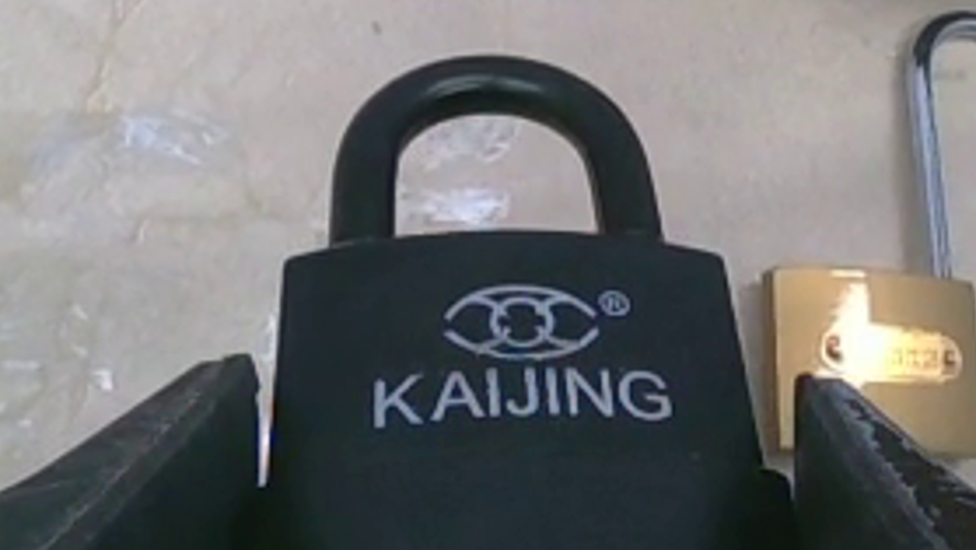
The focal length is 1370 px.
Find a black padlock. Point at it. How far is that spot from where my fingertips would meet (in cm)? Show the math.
Where the fingertips would meet: at (524, 415), depth ≈ 14.8 cm
Black padlock: at (512, 450), depth ≈ 13.5 cm
Ahead = object depth - fingertip depth = 13.5 - 14.8 = -1.3 cm
Right of the fingertips ≈ 0.0 cm
Down from the fingertips ≈ 0.1 cm
Total distance = √(ahead² + right² + down²) = √((-1.3)² + 0.0² + 0.1²) = 1.3 cm
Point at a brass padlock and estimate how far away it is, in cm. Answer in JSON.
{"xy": [893, 334], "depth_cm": 33.8}
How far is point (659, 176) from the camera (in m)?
0.349
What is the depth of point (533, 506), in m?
0.132
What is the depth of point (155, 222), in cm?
31.0
